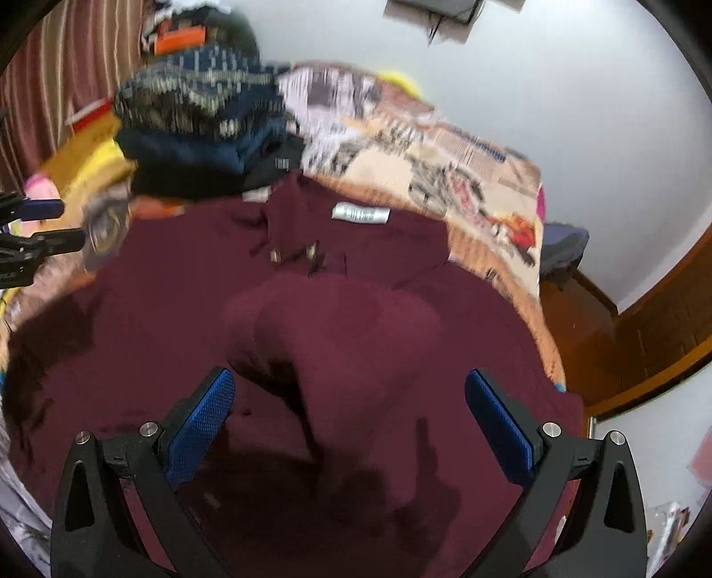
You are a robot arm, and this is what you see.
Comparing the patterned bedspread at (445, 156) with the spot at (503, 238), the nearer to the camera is the spot at (503, 238).
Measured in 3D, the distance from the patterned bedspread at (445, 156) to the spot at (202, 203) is 50.5cm.
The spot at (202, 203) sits 29.4cm from the camera.
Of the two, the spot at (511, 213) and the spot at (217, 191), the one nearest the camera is the spot at (217, 191).
